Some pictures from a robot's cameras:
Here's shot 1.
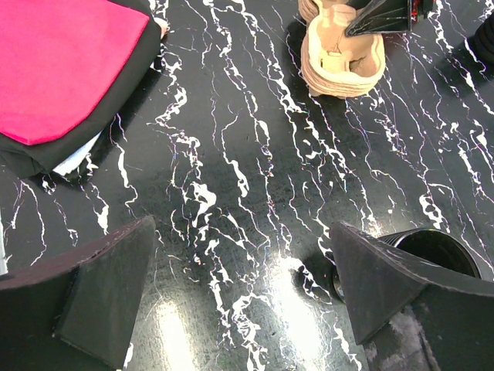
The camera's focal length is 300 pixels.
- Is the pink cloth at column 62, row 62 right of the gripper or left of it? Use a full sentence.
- To bring the tool in line with the pink cloth at column 62, row 62, nudge it left.
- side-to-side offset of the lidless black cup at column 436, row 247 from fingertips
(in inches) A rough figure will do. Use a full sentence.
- The left-right offset of the lidless black cup at column 436, row 247 with respect to the end effector is 7 inches right.
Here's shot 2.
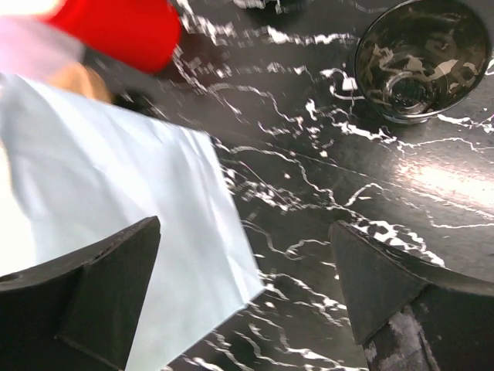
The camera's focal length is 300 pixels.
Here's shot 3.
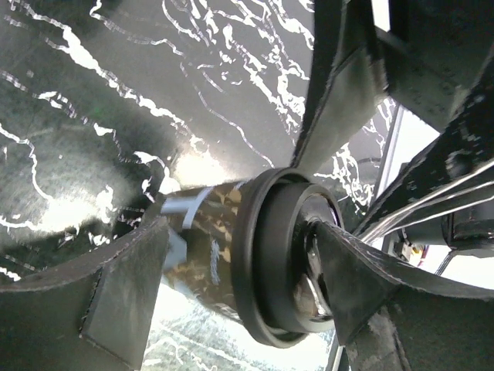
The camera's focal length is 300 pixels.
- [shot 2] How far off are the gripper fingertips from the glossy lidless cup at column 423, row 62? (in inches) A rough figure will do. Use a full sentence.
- The separation between the fingertips and the glossy lidless cup at column 423, row 62 measures 11 inches.
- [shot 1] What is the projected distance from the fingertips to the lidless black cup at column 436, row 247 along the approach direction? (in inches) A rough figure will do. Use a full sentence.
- The along-axis distance from the fingertips to the lidless black cup at column 436, row 247 works out to 2 inches.
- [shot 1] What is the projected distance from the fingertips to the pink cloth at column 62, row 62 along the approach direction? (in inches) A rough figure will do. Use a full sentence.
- The remaining forward travel before the fingers are even with the pink cloth at column 62, row 62 is 11 inches.
